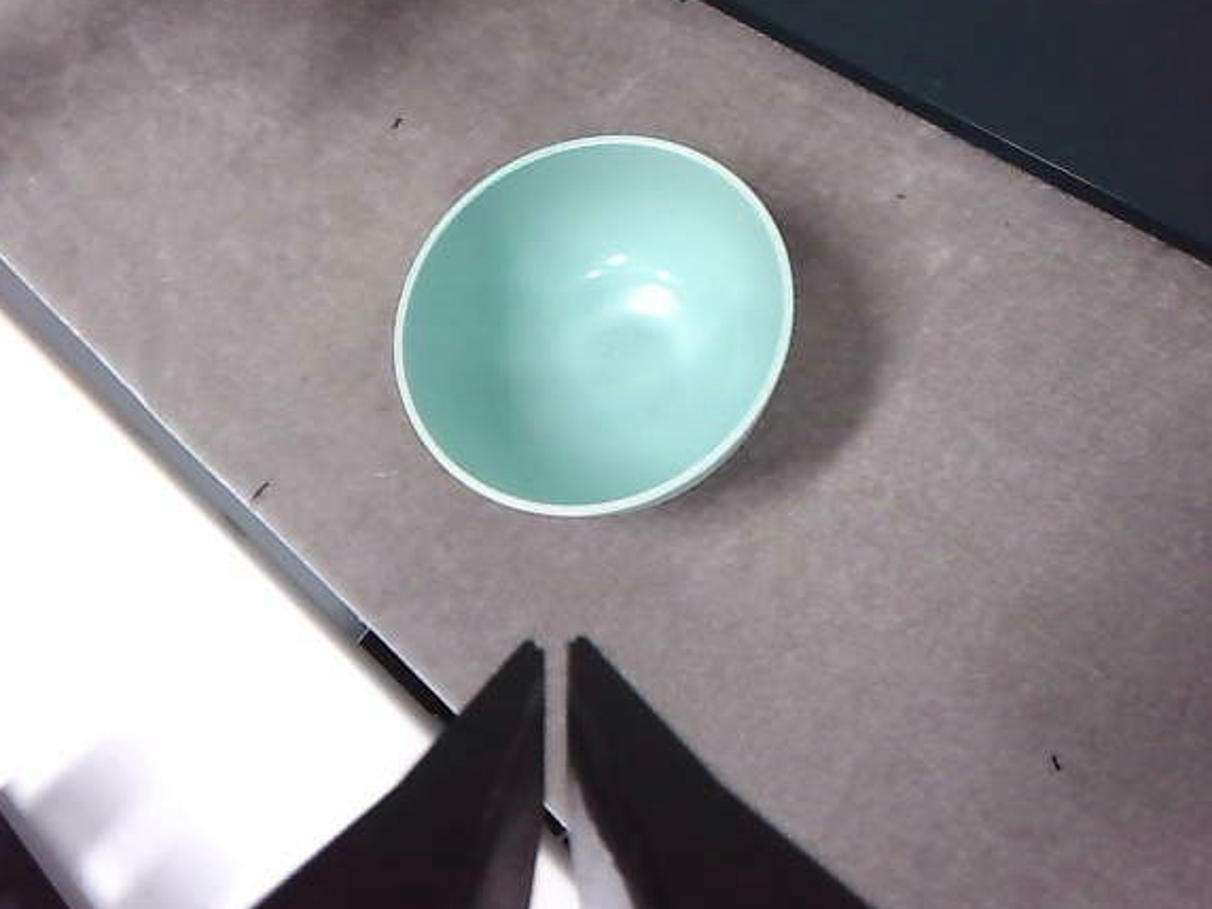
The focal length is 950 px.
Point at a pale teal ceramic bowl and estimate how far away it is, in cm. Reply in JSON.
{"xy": [598, 306], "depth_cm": 33.6}
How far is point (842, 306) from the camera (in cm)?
31.7
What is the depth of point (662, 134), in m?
0.35
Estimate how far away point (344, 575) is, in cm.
33.7
